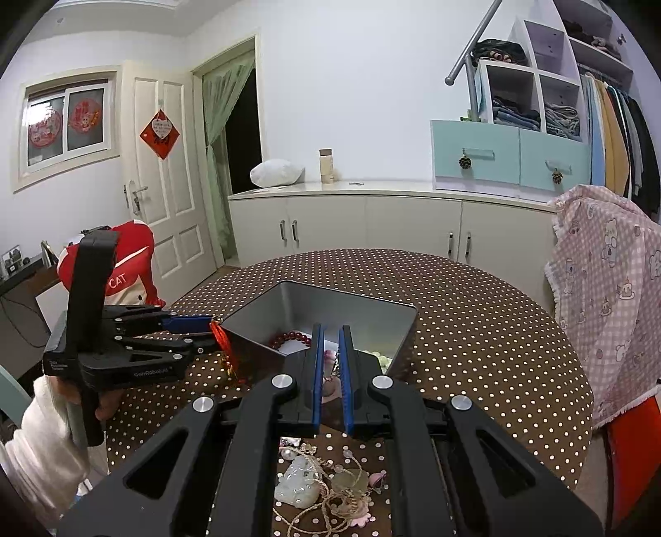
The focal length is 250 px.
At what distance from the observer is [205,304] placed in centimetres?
35.6

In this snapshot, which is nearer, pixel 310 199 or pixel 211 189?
pixel 310 199

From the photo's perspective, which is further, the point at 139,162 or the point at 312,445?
the point at 139,162

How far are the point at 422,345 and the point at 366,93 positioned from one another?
55.57 inches

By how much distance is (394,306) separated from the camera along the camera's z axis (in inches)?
8.11

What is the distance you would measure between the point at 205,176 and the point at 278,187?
114.4 centimetres

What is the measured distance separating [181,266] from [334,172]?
1437mm

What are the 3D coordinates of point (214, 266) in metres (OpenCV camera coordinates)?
(-1.106, -0.033, 2.277)

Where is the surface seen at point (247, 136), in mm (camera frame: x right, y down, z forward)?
(-714, -1157, 1931)

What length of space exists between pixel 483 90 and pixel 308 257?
98.3 centimetres

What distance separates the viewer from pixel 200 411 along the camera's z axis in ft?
0.20

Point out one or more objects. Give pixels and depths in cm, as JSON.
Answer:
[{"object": "box", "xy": [331, 314], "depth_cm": 24.6}, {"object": "red beads", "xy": [291, 336], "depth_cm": 27.4}]

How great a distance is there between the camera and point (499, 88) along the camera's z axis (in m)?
0.81

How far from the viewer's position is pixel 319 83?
1249 mm

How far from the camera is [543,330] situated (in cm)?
22.0

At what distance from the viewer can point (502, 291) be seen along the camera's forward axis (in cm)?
32.0

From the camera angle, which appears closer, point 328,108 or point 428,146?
point 428,146

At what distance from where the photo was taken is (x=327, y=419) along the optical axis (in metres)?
0.17
